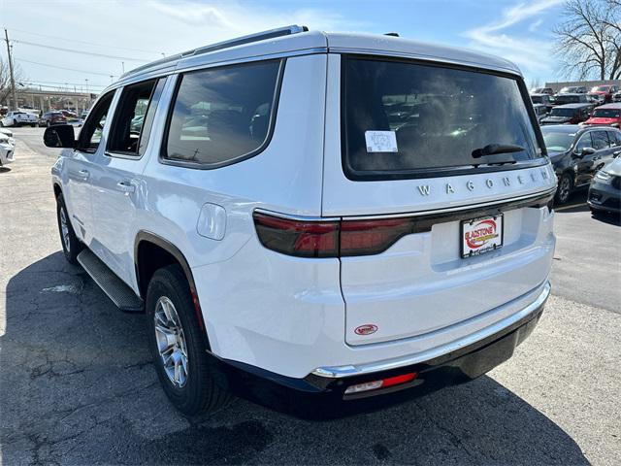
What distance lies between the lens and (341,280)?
1.78m

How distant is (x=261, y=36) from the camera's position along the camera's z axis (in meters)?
2.27

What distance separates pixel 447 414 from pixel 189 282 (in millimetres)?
1738

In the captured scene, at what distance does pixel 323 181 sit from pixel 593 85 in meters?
61.4

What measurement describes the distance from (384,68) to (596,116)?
2445cm

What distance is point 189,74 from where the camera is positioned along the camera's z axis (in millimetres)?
2695

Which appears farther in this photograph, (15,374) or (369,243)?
(15,374)

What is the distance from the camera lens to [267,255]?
1849mm

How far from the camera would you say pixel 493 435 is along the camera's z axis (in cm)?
260

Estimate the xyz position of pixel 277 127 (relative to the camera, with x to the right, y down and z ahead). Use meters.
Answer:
(-0.14, -0.44, 1.93)

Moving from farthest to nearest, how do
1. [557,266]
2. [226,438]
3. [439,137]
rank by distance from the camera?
[557,266] > [226,438] > [439,137]

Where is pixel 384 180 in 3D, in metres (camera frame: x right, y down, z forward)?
(0.30, -0.21, 1.85)

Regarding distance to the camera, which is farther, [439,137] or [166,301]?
[166,301]

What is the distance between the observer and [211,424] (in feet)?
8.75

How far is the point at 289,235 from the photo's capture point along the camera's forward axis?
1778 mm

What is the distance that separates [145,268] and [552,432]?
268cm

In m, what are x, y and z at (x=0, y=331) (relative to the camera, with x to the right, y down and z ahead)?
(-2.56, 0.81, 3.80)

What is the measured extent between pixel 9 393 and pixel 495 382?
3191 millimetres

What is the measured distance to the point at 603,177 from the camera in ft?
28.6

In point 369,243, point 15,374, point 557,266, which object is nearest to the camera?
point 369,243

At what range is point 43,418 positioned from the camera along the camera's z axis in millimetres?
2701

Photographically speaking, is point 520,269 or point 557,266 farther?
point 557,266

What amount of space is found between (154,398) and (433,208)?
213 centimetres
